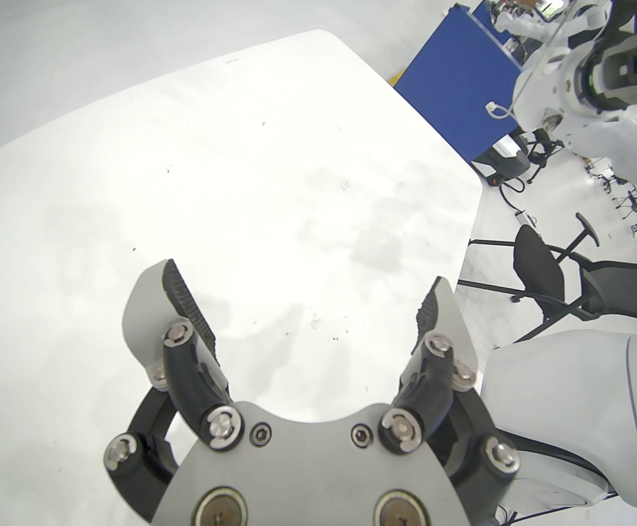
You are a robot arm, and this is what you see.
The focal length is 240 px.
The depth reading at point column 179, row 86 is thirty-four centimetres.
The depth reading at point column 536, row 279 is one hundred fifteen centimetres.
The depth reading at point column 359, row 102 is fifty-two centimetres.
